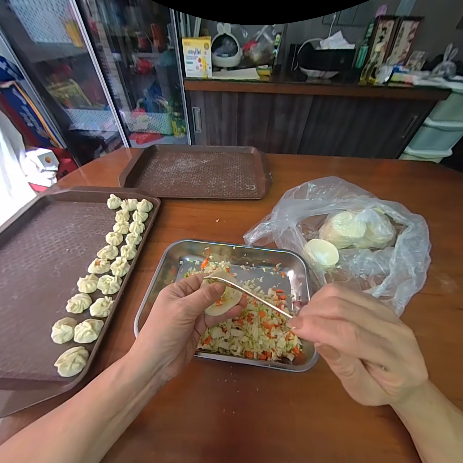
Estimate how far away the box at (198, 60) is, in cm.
101.0
